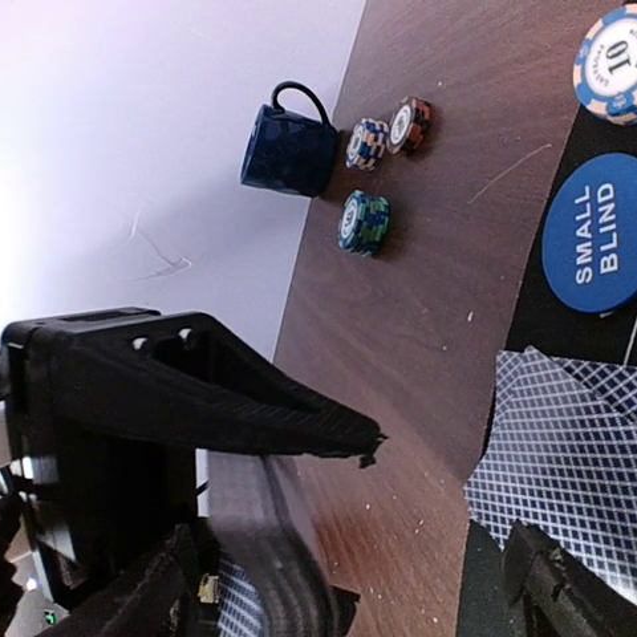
(1) What's the left/right, up/down, in/out move that gets the jaws onto the blue disc at [607, 231]? A rough figure will do.
Solution: 73 mm right, 64 mm up, 50 mm forward
(2) How far is the dark blue mug laterally from where the fingertips are? A rough figure will do.
Solution: 57 mm left
(3) Depth estimate for the dark blue mug, please. A rough figure will do.
Solution: 421 mm
(4) Along the gripper frame's vertical axis, how far is the dark blue mug from where the gripper points? A rough figure will do.
Solution: 65 mm up
